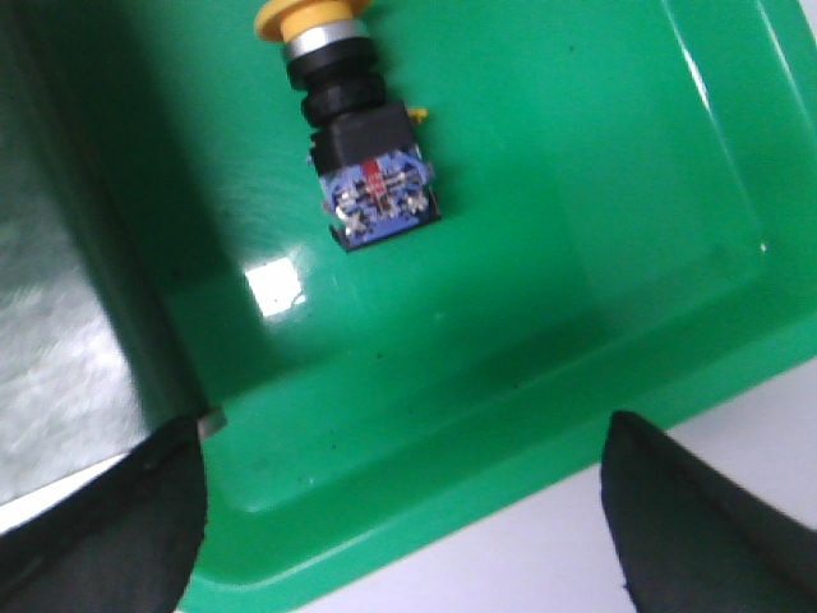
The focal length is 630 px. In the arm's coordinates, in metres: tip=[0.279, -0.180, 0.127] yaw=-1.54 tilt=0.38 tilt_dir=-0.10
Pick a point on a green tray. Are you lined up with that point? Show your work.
Green tray: pixel (619, 261)
Spot straight below the gripper: (401, 384)
Offset right in the image ≈ 0.083 m
Offset up in the image ≈ 0.044 m
Image right, in the arm's axes = (cos(yaw), sin(yaw)) = (cos(-1.54), sin(-1.54)) = (0.031, -1.000)
Image up, in the arm's axes = (-sin(yaw), cos(yaw)) = (1.000, 0.031)
Move = offset right × image right + offset up × image up = 0.083 × (0.031, -1.000) + 0.044 × (1.000, 0.031) = (0.047, -0.082) m
Goal = tip + move = (0.279, -0.180) + (0.047, -0.082) = (0.326, -0.262) m
Length of the move = √(0.047² + (-0.082)²) = 0.095 m
Lined up (within 0.02 m)? 0.095 ≥ 0.02, so no
